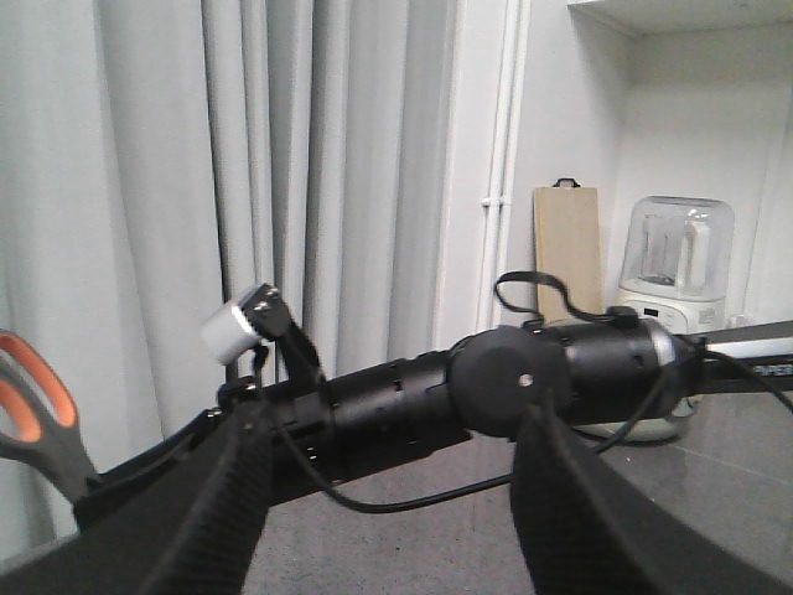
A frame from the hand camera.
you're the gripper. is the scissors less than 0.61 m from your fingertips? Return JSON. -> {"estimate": true}
